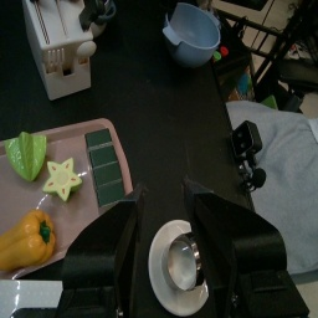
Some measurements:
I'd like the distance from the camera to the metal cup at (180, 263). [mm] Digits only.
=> 289
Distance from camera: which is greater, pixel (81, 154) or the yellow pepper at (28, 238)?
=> pixel (81, 154)
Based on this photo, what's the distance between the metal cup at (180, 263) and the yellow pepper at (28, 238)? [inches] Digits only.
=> 8.2
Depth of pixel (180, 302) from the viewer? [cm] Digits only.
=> 30.2
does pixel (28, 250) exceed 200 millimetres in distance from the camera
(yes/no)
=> Yes.
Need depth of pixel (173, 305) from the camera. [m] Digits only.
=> 0.297
